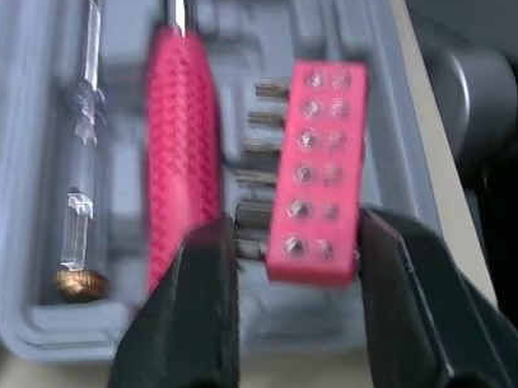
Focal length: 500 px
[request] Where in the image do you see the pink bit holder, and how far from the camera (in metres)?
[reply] [316, 171], 0.097 meters
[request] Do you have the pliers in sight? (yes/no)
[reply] no
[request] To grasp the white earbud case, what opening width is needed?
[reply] I don't see the white earbud case anywhere in the frame.
